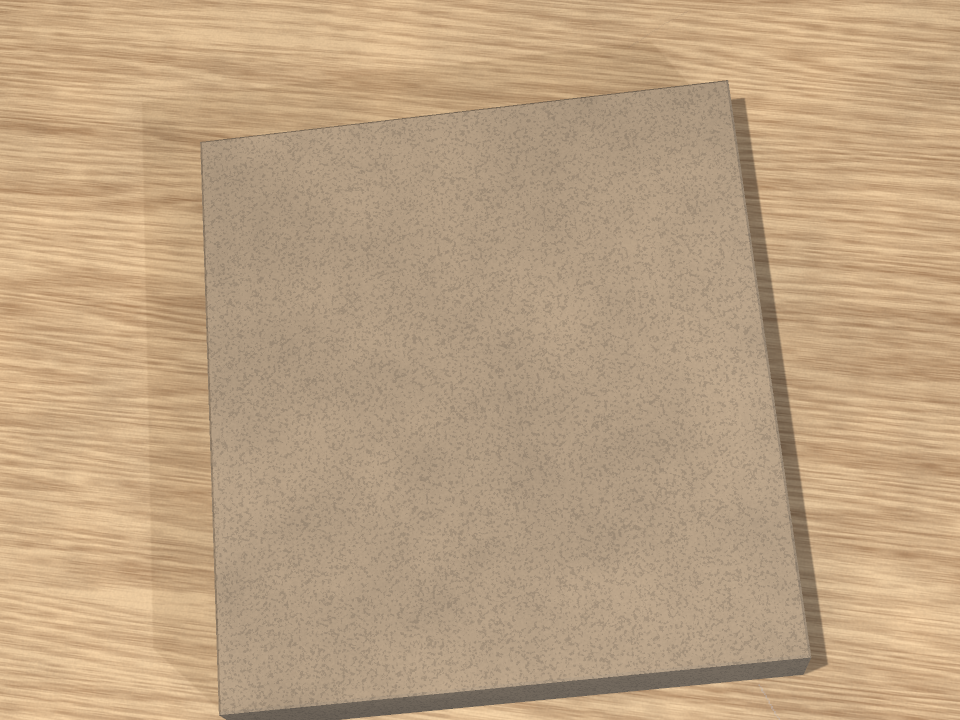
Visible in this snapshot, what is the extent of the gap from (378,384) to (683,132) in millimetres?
128

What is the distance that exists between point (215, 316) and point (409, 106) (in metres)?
0.110

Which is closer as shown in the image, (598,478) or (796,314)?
(598,478)

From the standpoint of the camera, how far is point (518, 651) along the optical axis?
0.532 meters

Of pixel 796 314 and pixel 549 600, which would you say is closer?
pixel 549 600

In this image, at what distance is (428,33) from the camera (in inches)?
25.16

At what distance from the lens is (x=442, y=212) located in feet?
1.905

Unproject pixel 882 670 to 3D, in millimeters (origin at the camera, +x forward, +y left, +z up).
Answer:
(552, -123, -95)

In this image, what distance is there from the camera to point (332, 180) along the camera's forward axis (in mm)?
588

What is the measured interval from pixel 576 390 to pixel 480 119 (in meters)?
0.099

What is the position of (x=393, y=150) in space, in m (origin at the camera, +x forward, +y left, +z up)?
(0.589, 0.028, 0.068)

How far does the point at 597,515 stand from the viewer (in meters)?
0.543

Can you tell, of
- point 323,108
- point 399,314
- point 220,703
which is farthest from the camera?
point 323,108

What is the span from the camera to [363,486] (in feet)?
1.813

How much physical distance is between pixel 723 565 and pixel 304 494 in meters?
0.129

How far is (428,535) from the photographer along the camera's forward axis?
54.6cm

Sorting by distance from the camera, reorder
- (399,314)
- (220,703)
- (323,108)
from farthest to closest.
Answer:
(323,108), (399,314), (220,703)

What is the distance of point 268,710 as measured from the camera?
1.751 feet

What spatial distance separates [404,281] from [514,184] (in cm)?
4.8

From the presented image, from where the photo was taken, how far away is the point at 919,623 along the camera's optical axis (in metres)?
0.555

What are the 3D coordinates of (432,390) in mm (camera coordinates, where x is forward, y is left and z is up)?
(561, 15, -9)

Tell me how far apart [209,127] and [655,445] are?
203 mm
